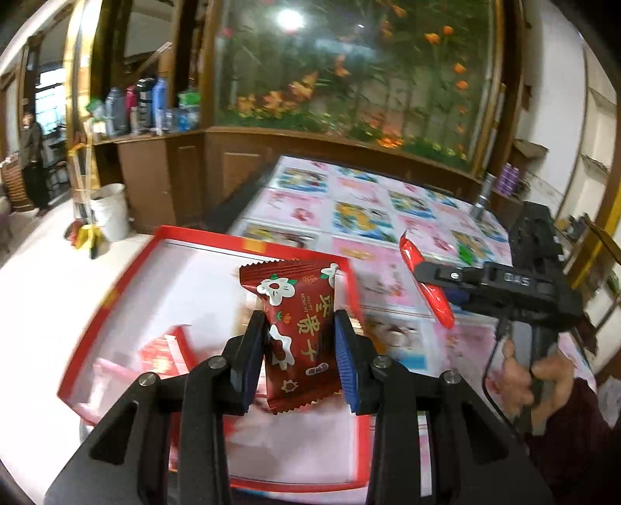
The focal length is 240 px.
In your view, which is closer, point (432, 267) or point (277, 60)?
point (432, 267)

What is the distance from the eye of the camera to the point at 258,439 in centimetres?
14.2

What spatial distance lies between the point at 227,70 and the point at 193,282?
138.8 cm

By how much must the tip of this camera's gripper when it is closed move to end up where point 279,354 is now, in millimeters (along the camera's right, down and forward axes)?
(-9, 11, -26)

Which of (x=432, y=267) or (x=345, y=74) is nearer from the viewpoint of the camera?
(x=432, y=267)

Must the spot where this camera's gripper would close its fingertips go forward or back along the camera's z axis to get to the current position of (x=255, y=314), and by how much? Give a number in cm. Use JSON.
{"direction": "back", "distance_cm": 1.8}

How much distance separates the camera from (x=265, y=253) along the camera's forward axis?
0.987 feet

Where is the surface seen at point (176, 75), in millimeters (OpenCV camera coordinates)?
(-741, -1086, 1010)

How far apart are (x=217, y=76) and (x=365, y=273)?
56.15 inches

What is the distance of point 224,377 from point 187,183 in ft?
5.00

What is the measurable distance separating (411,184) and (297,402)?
731 mm

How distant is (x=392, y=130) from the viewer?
1226 millimetres

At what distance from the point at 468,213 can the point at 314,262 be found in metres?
0.72

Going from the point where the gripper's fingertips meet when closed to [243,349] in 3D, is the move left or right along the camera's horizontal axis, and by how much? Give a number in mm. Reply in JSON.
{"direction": "left", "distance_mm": 21}

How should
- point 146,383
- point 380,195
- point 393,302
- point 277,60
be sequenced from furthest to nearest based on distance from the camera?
point 277,60, point 380,195, point 393,302, point 146,383

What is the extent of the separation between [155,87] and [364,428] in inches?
70.43

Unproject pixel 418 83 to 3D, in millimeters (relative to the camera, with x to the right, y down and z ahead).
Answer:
(720, -1023, 1026)

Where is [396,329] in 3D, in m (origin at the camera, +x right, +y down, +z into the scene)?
(0.115, 0.087, 0.254)

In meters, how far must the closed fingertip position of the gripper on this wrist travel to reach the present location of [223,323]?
0.12

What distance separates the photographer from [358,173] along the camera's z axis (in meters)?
0.66

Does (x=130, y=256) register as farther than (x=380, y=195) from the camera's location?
Yes

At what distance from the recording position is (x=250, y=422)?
152mm

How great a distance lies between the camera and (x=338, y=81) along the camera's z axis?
107.5 centimetres

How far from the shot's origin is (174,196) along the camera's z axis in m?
1.33

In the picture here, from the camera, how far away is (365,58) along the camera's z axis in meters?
0.97

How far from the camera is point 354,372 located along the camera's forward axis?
0.07 meters

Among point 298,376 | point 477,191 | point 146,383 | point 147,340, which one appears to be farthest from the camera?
point 477,191
